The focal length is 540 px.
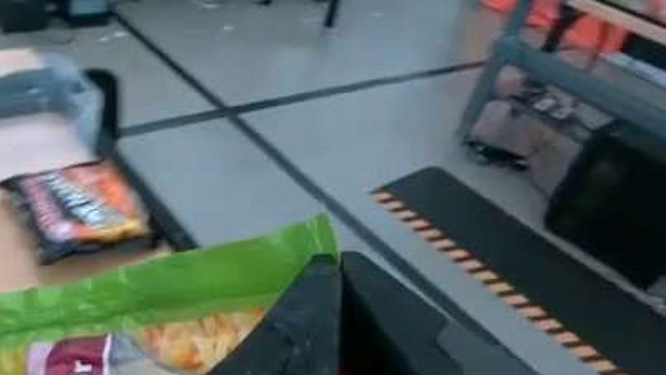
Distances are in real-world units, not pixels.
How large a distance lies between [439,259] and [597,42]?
1.683 m

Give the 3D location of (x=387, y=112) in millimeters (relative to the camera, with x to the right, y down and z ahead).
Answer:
(277, -397, 2867)

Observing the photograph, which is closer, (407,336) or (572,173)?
(407,336)

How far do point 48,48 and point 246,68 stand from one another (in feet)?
3.280

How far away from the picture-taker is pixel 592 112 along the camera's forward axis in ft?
8.648

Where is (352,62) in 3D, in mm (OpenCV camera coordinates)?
(110, -761, 3289)

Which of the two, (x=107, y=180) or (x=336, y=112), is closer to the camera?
(x=107, y=180)

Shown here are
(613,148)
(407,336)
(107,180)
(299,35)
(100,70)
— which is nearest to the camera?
(407,336)

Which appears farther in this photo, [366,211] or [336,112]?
[336,112]

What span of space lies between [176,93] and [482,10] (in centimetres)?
349.6

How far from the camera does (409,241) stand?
2056mm

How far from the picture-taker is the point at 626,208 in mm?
2145

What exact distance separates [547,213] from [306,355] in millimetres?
2500

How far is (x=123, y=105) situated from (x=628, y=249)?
7.027 ft

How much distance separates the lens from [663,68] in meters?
3.207

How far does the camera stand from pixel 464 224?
7.296ft

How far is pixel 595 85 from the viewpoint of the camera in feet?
7.687

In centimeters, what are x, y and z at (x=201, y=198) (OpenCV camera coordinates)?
(-48.3, 4.0, 192.7)

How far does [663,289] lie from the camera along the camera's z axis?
2196 mm

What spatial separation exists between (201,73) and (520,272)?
1.749m

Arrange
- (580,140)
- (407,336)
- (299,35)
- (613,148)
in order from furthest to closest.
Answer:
1. (299,35)
2. (580,140)
3. (613,148)
4. (407,336)

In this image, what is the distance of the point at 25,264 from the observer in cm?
47.6

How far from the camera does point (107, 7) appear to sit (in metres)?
2.903
